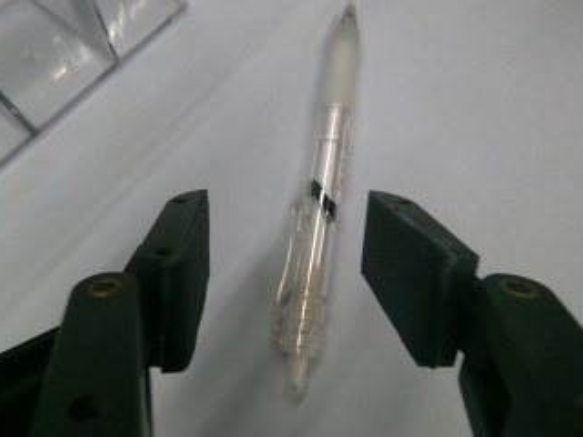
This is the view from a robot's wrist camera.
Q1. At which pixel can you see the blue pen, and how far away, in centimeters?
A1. No blue pen in view, so I can't say.

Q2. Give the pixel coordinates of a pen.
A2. (x=317, y=213)

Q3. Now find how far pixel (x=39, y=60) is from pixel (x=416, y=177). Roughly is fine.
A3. 15 cm or so.

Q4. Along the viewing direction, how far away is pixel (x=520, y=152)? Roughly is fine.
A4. The camera is 16 cm from pixel (x=520, y=152).

